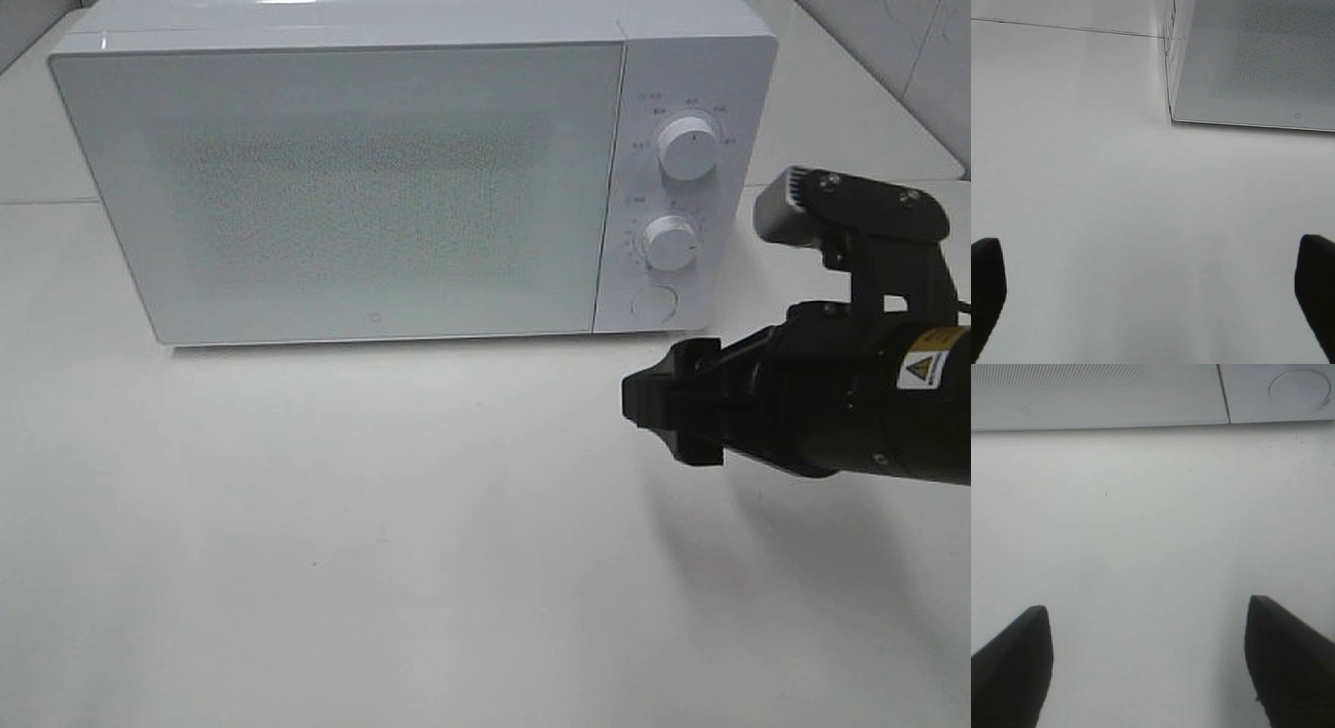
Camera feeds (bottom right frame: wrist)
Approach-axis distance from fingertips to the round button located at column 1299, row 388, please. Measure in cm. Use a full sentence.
The axial distance from the jaws to the round button located at column 1299, row 388 is 13.6 cm.
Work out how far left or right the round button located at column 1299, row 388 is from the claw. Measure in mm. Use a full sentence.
To be in line with the round button located at column 1299, row 388, the fingertips should slide 95 mm to the right.
